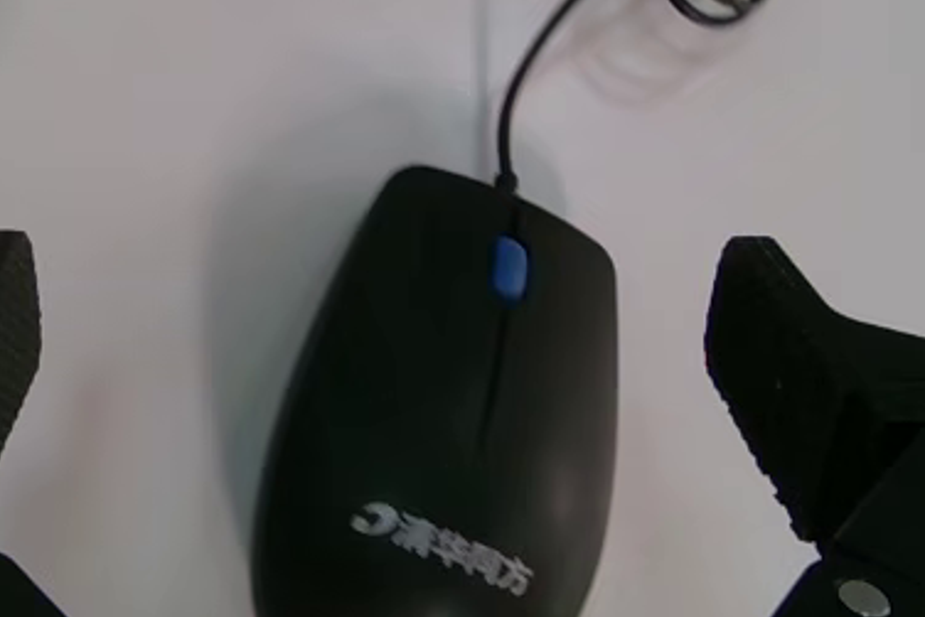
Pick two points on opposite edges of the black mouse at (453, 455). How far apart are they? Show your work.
Real size ≈ 6.7 cm
Endpoints: (279, 420), (612, 487)
Apparent size = √((612 - 279)² + (487 - 420)²) = 340 px
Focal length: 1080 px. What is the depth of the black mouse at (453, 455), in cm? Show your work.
Distance from the camera = focal length · real size / apparent size = 1080 · 6.7 / 340 = 21.3 cm
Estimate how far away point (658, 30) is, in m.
0.301
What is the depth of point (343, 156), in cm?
25.1
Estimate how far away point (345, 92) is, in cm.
25.7
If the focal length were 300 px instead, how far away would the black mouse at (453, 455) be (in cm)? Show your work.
Distance from the camera = focal length · real size / apparent size = 300 · 6.7 / 340 = 5.9 cm
